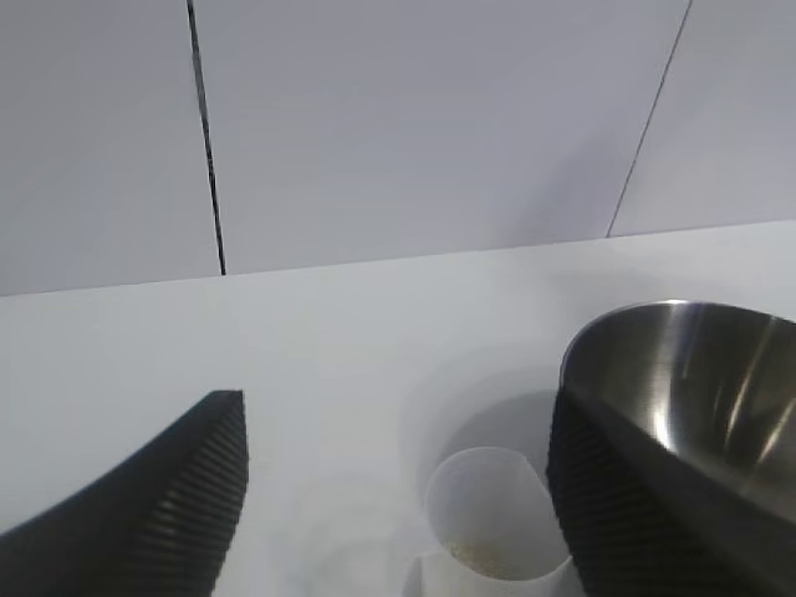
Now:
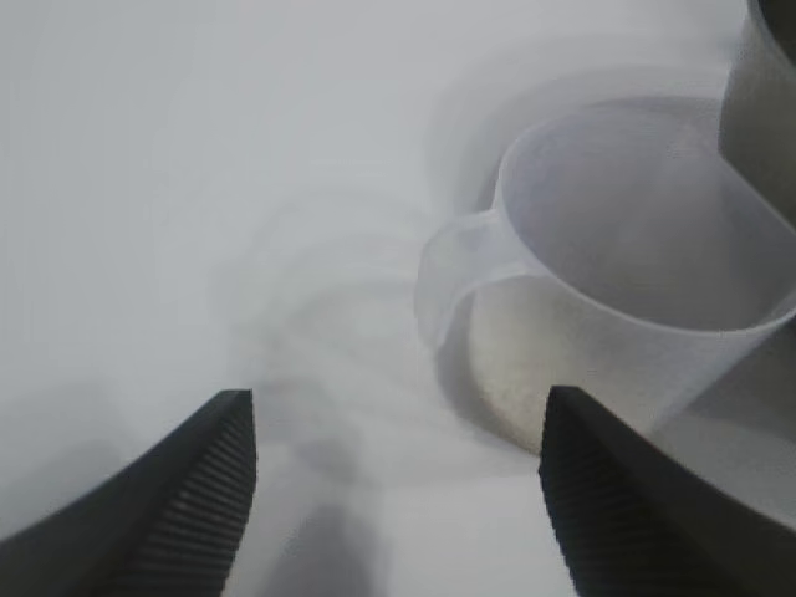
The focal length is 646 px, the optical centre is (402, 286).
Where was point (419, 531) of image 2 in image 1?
out of view
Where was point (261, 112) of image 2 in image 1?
[301, 426]
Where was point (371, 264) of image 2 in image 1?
[369, 532]
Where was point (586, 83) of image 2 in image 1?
[508, 397]
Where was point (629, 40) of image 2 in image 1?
[538, 363]
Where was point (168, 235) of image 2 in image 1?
[246, 516]
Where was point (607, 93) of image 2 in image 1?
[522, 404]
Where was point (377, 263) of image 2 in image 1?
[373, 532]
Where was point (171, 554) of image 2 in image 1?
on the gripper
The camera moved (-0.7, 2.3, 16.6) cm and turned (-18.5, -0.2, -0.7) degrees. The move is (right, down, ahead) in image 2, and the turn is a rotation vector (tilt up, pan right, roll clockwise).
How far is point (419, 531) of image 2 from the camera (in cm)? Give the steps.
Same point in image 1: out of view, so can't triangulate
Depth by eye ≈ 16.2 cm
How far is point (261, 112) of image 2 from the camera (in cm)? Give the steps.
Same point in image 1: (301, 426)
Lens distortion: small
Corrected for the turn = (301, 426) rotated by (18.5, 0.2, 0.7) degrees = (305, 214)
Parallax in y = 214 - 112 = 102 px
Pixels from centre = 214 - 286 = -72 px
Depth = (focal length · move down - pixels from centre · move ahead) / parallax = (646 · 2.3 - (-72) · 16.6) / 102 = (1485.8 - (-1195.2)) / 102 = 2681 / 102 = 26.3 cm
